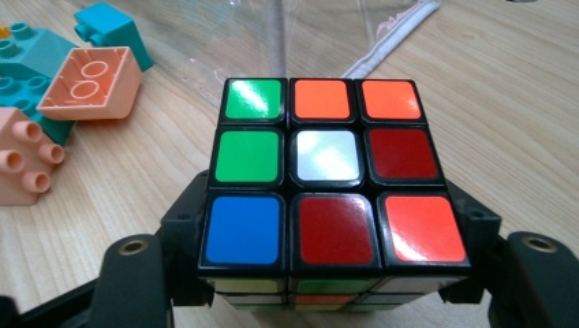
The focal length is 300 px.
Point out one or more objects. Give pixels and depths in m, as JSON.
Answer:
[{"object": "puzzle cube", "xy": [333, 171], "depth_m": 0.072}]

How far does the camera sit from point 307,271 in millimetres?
60

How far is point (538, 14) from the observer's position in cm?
23.7

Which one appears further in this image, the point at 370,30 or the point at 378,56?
the point at 370,30

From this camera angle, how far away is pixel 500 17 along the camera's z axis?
0.768 ft

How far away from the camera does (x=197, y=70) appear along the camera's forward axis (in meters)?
0.192

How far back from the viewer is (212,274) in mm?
60

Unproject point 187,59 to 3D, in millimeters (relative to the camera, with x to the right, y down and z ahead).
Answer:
(-68, -70, 198)

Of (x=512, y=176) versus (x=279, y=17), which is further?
(x=279, y=17)

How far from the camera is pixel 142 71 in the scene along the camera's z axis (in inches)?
7.47

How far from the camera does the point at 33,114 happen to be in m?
0.141

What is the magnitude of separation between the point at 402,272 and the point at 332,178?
2.5 cm

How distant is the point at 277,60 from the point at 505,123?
14.2 cm

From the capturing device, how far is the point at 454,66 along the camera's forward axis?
0.649 feet

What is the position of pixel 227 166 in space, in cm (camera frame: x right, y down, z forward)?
(-1.5, 0.0, 7.4)

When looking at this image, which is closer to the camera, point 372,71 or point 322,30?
point 372,71

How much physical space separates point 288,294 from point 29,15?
0.953 ft

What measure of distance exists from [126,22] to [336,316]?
184 mm
